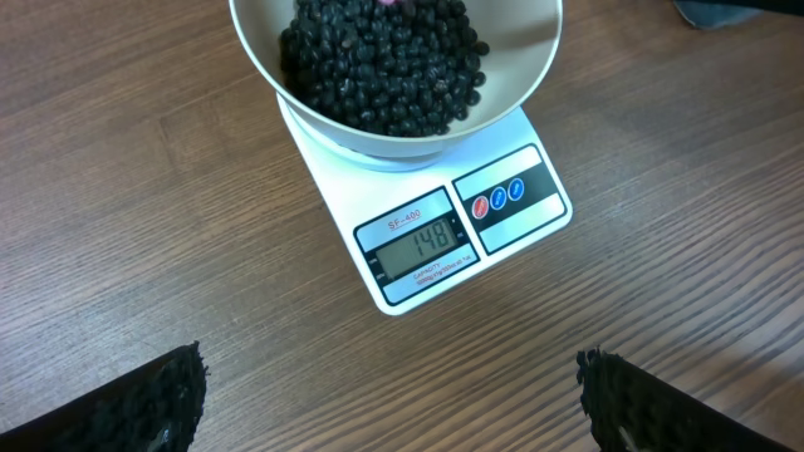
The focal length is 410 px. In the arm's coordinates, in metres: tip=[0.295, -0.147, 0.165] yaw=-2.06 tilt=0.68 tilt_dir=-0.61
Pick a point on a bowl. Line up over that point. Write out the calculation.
Bowl: at (518, 24)
Going straight down, the gripper lands at: (376, 335)
Offset right in the image ~ 0.080 m
Offset up in the image ~ 0.184 m
Image right, in the arm's axes = (cos(yaw), sin(yaw)) = (cos(-2.06), sin(-2.06)) = (-0.470, -0.883)
Image up, in the arm's axes = (-sin(yaw), cos(yaw)) = (0.883, -0.470)
Move = offset right * image right + offset up * image up = 0.080 * (-0.470, -0.883) + 0.184 * (0.883, -0.470) = (0.125, -0.157) m
Goal = tip + move = (0.295, -0.147) + (0.125, -0.157) = (0.420, -0.304) m
Length of the move = sqrt(0.125**2 + (-0.157)**2) = 0.201 m
Lined up before the move (within 0.02 m)? 0.201 >= 0.02, so no
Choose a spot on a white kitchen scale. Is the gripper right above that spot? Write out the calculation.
White kitchen scale: at (436, 215)
Going straight down, the gripper lands at: (376, 335)
Offset right in the image ~ 0.037 m
Offset up in the image ~ 0.077 m
Image right, in the arm's axes = (cos(yaw), sin(yaw)) = (cos(-2.06), sin(-2.06)) = (-0.470, -0.883)
Image up, in the arm's axes = (-sin(yaw), cos(yaw)) = (0.883, -0.470)
Move = offset right * image right + offset up * image up = 0.037 * (-0.470, -0.883) + 0.077 * (0.883, -0.470) = (0.051, -0.069) m
Goal = tip + move = (0.295, -0.147) + (0.051, -0.069) = (0.346, -0.216) m
Length of the move = sqrt(0.051**2 + (-0.069)**2) = 0.086 m
Lined up (within 0.02 m)? 0.086 >= 0.02, so no
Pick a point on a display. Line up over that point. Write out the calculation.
Display: at (429, 242)
Going straight down, the gripper lands at: (376, 335)
Offset right in the image ~ 0.033 m
Offset up in the image ~ 0.059 m
Image right, in the arm's axes = (cos(yaw), sin(yaw)) = (cos(-2.06), sin(-2.06)) = (-0.470, -0.883)
Image up, in the arm's axes = (-sin(yaw), cos(yaw)) = (0.883, -0.470)
Move = offset right * image right + offset up * image up = 0.033 * (-0.470, -0.883) + 0.059 * (0.883, -0.470) = (0.037, -0.057) m
Goal = tip + move = (0.295, -0.147) + (0.037, -0.057) = (0.332, -0.204) m
Length of the move = sqrt(0.037**2 + (-0.057)**2) = 0.068 m
Lined up before the move (within 0.02 m)? 0.068 >= 0.02, so no
